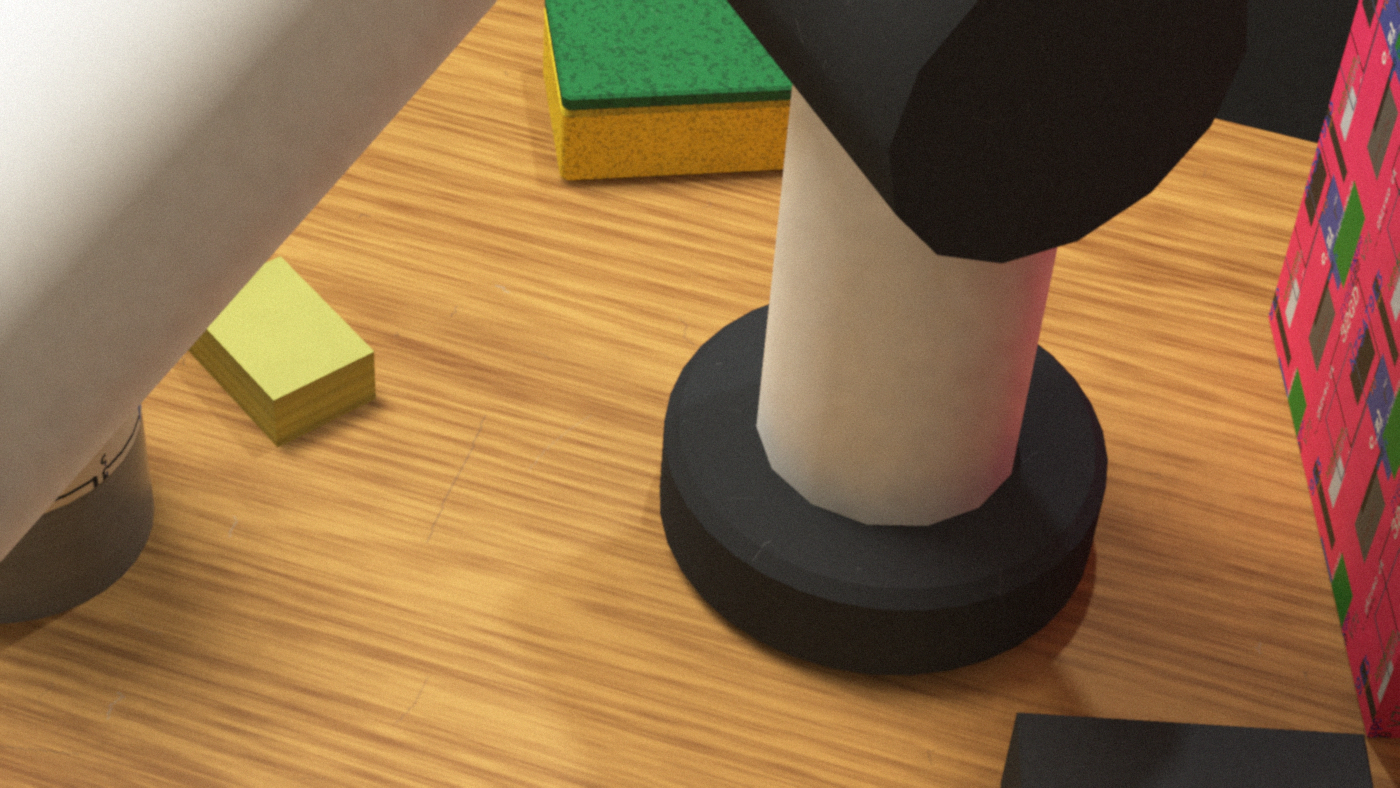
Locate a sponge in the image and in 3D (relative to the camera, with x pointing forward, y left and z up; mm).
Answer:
(660, 90), at (836, 12, 95)

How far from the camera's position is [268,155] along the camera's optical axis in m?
0.395

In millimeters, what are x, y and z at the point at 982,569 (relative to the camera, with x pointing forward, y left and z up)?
(705, -74, -46)

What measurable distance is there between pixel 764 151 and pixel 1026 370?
18.7 cm

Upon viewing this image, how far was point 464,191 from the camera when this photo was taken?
0.851m

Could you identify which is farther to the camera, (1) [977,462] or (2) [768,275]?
(2) [768,275]

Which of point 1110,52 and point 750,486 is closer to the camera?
point 1110,52

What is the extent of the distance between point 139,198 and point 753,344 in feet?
1.276

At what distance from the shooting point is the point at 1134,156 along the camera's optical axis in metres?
0.622

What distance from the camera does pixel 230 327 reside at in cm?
77.4

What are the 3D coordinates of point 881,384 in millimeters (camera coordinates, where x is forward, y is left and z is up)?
(677, -46, 2)

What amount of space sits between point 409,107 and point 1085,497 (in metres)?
0.280

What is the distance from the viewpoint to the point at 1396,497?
697 mm

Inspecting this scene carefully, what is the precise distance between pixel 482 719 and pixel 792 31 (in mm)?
208

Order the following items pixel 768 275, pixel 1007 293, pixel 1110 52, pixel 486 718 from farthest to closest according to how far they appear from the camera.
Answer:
pixel 768 275 > pixel 486 718 > pixel 1007 293 > pixel 1110 52

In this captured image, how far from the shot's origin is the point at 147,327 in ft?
1.286

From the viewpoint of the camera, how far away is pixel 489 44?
90.4cm

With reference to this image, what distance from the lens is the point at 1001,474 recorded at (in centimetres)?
72.3
